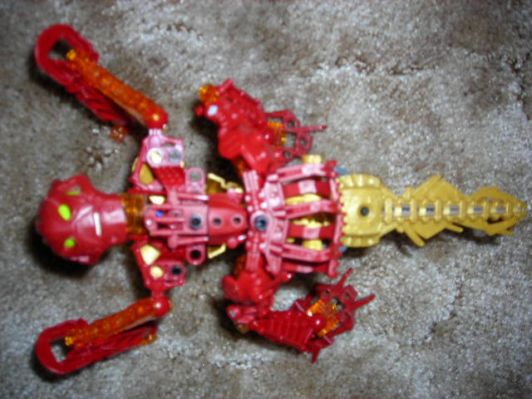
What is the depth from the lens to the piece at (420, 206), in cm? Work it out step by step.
Edges: (343, 210), (526, 210)
Real size across the view ≈ 7.9 cm
Size in pixels = 526 - 343 = 183 px
Focal length ≈ 580 px
Depth = focal length * real size / size in pixels = 580 * 7.9 / 183 = 25.0 cm
